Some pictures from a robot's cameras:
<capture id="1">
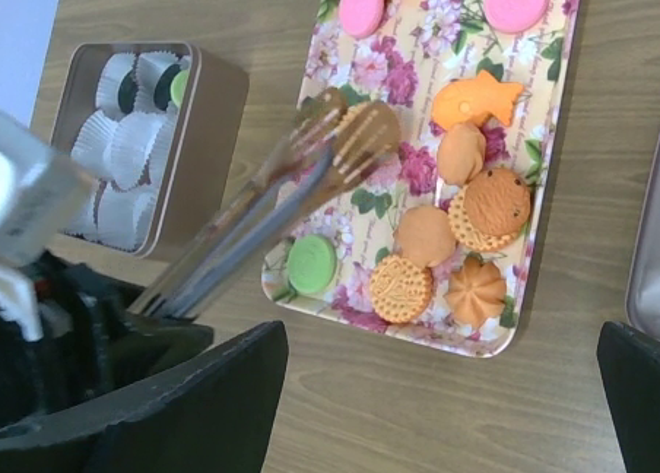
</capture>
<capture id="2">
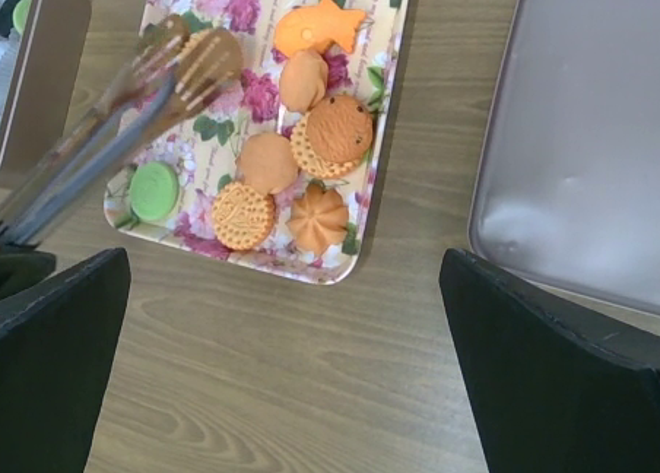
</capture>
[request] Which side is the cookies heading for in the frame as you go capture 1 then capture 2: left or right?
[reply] left
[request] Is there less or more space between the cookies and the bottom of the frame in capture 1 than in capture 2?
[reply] less
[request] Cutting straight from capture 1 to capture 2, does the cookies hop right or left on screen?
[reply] left
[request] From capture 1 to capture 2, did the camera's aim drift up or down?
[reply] down
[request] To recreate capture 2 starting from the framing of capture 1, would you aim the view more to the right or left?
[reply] right
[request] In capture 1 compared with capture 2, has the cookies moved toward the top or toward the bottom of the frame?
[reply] toward the bottom
